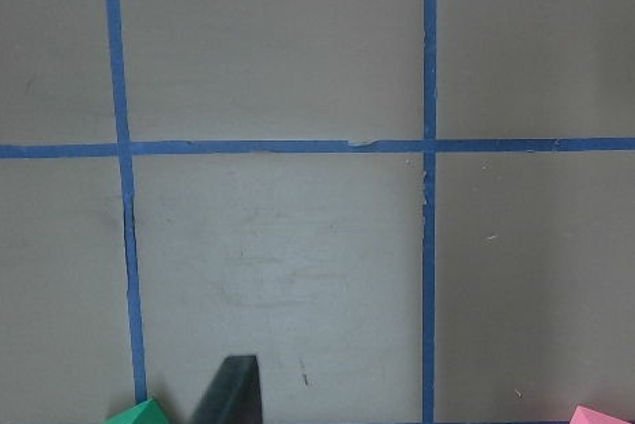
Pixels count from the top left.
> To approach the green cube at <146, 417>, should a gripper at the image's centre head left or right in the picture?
Left
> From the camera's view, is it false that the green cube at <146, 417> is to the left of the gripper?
No
